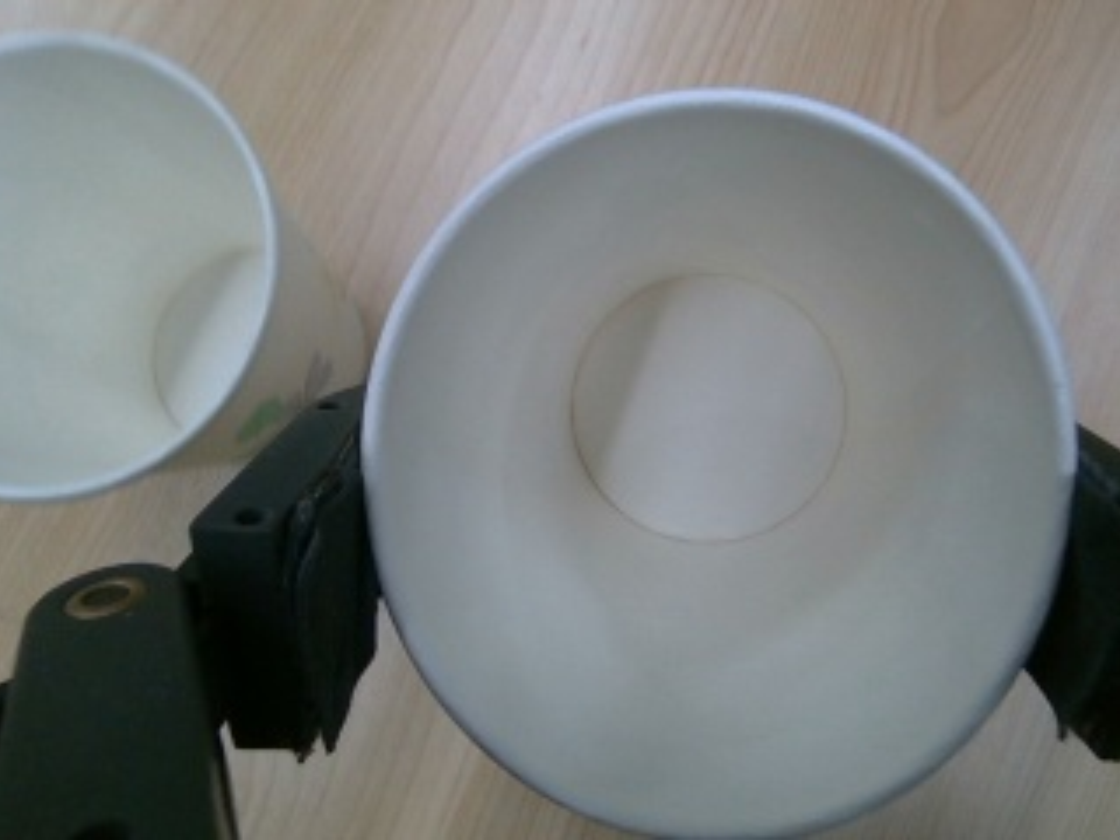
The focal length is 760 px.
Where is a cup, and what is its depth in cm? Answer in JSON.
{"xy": [715, 456], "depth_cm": 13.9}
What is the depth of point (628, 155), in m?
0.084
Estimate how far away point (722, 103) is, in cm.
7.7
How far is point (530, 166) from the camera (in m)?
0.078
